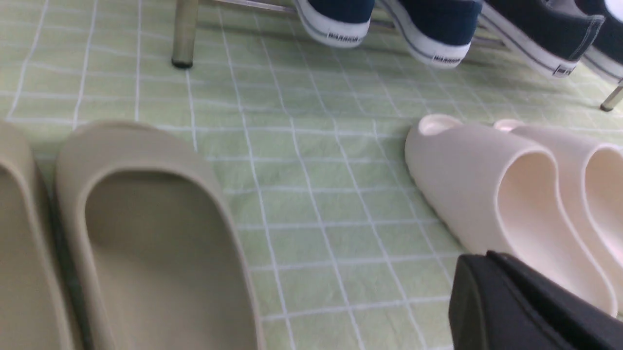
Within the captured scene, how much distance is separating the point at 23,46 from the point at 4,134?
193 millimetres

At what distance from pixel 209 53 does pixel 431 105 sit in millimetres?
276

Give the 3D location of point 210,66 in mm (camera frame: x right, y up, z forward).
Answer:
(-112, 123, 476)

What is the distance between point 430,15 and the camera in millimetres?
454

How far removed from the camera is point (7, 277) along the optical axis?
24.2 centimetres

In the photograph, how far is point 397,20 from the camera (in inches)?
19.76

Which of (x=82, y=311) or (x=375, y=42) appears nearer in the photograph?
(x=82, y=311)

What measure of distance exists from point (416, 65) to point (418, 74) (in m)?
0.02

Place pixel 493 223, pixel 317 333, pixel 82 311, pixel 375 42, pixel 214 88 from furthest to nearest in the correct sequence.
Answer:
pixel 375 42 → pixel 214 88 → pixel 493 223 → pixel 317 333 → pixel 82 311

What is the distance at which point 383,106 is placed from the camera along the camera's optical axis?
520 millimetres

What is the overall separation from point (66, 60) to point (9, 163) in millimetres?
222

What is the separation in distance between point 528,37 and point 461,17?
0.15 metres

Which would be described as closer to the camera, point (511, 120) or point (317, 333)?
point (317, 333)

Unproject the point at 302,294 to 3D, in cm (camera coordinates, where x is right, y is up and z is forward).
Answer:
(-0.8, -8.2, 31.3)

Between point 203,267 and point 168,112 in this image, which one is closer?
point 203,267

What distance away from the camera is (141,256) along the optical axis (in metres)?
0.28

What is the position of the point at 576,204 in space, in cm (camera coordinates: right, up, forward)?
(24.0, -2.2, 40.4)

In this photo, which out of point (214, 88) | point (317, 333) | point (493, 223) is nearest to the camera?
point (317, 333)

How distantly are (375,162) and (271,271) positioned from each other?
0.17m

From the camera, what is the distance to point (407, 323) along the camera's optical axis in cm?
32.1

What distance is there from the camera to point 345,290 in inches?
12.82

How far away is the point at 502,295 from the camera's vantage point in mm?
96

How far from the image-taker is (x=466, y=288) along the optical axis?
0.10 m
